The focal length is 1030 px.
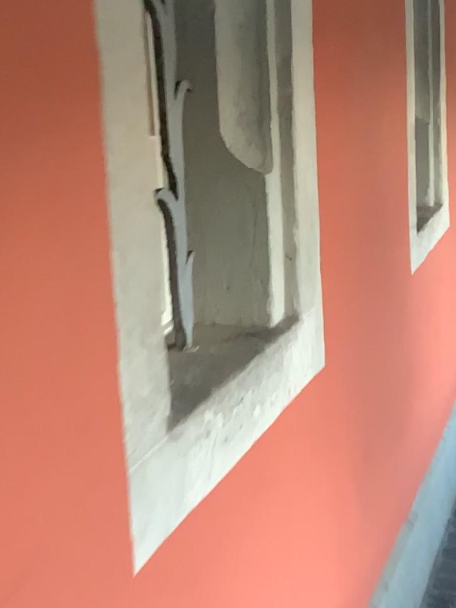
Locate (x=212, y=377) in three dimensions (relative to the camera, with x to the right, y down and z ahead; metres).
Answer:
(-0.02, 0.10, 1.43)

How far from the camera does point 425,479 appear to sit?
3027 millimetres

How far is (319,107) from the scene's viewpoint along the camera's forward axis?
1852 millimetres

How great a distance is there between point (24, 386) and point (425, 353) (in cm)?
232

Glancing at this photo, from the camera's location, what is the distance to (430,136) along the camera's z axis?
11.1ft

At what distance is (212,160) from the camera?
1673 millimetres

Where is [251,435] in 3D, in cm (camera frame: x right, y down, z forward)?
(4, 20, 154)

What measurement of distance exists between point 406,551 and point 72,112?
206cm

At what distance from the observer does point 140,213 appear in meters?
1.07

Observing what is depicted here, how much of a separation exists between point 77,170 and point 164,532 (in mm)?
463

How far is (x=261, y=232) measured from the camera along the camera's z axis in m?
1.67

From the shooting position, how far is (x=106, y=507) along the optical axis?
3.38ft

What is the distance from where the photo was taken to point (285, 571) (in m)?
1.67

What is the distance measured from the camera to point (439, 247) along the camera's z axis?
3.42 meters

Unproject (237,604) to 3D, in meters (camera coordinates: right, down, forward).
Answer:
(0.01, 0.43, 1.45)
